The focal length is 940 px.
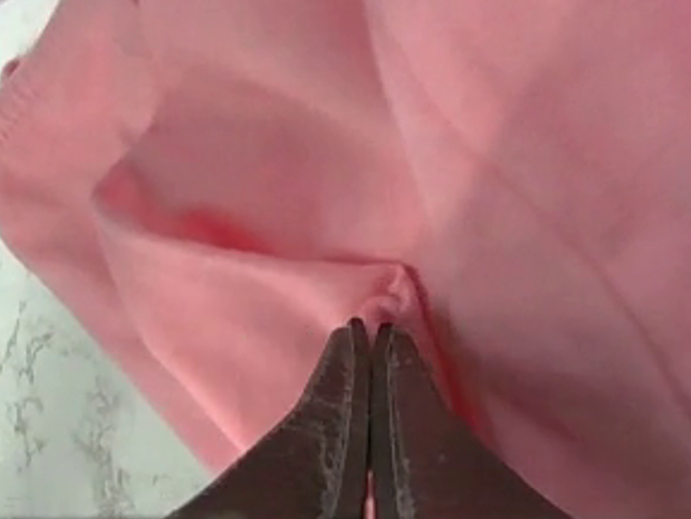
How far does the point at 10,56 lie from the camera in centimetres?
24.4

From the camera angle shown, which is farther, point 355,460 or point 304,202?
point 304,202

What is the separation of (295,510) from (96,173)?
13.8 cm

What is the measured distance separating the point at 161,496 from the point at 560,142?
16.0 centimetres

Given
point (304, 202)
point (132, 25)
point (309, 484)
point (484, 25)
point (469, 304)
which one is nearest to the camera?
point (309, 484)

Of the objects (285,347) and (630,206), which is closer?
(630,206)

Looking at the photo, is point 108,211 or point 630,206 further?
point 108,211

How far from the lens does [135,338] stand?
8.17 inches

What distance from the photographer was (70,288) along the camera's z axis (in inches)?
8.52

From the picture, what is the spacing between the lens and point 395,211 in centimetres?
14.3

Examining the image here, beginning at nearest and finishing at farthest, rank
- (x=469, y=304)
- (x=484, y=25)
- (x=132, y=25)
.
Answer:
(x=484, y=25) → (x=469, y=304) → (x=132, y=25)

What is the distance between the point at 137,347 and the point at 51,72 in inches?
2.43

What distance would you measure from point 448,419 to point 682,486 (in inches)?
1.41

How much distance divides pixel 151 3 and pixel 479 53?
0.077m

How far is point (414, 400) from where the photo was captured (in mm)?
111

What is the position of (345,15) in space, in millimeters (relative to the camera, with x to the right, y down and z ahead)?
(0, -38, 143)

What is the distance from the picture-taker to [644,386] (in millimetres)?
117

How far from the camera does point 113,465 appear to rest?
0.248m

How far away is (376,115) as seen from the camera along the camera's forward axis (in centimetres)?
14.2

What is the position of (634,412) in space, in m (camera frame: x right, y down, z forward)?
(0.037, 0.020, 0.119)

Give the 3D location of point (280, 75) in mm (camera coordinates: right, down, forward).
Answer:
(-10, -30, 151)

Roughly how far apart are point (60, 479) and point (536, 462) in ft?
0.579

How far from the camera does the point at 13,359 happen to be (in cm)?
27.6
